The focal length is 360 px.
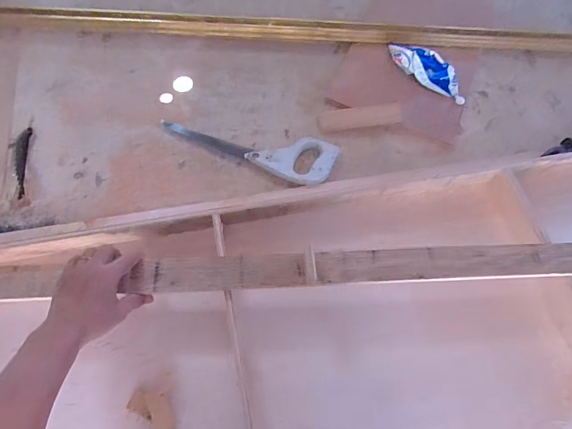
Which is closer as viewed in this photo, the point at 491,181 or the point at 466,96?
the point at 491,181

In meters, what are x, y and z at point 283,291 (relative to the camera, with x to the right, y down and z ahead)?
(-0.005, 0.127, 0.599)

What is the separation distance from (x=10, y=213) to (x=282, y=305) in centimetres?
51.6

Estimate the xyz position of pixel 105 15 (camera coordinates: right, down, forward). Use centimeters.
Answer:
(-42.5, -46.8, 82.0)

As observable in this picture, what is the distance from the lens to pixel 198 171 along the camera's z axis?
696 millimetres

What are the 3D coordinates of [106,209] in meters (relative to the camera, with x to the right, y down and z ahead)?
(-0.328, -0.009, 0.637)

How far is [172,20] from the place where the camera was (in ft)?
2.741

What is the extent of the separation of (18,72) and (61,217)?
381mm

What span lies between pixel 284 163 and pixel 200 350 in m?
0.364

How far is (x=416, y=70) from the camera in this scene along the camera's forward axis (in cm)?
78.7

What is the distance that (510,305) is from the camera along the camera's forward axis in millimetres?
613

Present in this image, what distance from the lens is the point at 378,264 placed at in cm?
56.9

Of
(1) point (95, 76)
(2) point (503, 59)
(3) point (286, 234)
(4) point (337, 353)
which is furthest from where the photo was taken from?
(2) point (503, 59)

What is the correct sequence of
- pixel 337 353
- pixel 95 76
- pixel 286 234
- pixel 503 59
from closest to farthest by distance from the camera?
pixel 337 353, pixel 286 234, pixel 95 76, pixel 503 59

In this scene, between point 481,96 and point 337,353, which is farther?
point 481,96

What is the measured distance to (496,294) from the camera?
0.616m

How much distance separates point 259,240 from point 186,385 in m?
0.266

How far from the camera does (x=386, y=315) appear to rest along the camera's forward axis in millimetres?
605

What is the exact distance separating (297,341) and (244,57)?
2.033ft

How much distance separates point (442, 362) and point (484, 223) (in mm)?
255

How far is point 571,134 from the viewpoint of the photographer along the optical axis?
30.53 inches

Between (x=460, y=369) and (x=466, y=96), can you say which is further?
(x=466, y=96)

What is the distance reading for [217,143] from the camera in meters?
0.720
